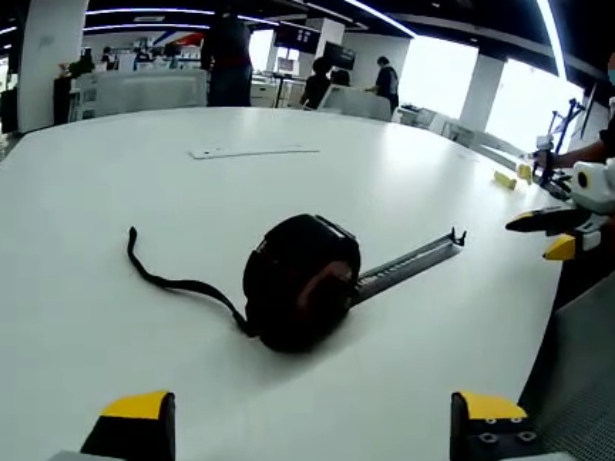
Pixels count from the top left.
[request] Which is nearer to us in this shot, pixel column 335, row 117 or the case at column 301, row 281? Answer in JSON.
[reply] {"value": "case at column 301, row 281"}
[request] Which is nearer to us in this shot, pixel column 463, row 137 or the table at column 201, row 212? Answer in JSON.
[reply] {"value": "table at column 201, row 212"}
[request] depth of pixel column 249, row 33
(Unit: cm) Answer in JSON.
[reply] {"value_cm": 260}
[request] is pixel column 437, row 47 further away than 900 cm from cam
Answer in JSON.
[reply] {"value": false}
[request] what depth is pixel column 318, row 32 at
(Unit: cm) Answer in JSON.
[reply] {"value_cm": 334}
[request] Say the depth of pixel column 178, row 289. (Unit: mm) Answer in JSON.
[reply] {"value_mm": 233}
